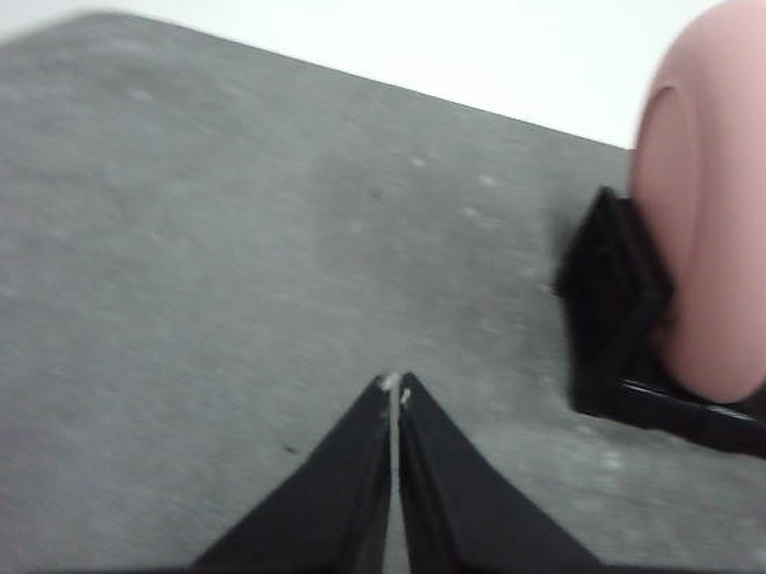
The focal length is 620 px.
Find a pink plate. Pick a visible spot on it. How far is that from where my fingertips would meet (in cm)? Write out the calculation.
Where the fingertips would meet: pixel (400, 394), depth ≈ 12.3 cm
Pink plate: pixel (724, 165), depth ≈ 25.0 cm
Forward = object depth − fingertip depth = 25.0 − 12.3 = 12.7 cm
Right of the fingertips ≈ 13.0 cm
Down from the fingertips ≈ -6.1 cm
Total distance = √(forward² + right² + down²) = √(12.7² + 13.0² + (-6.1)²) = 19.2 cm
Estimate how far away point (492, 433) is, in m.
0.294
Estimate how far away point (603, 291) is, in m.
0.346
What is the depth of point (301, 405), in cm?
27.8
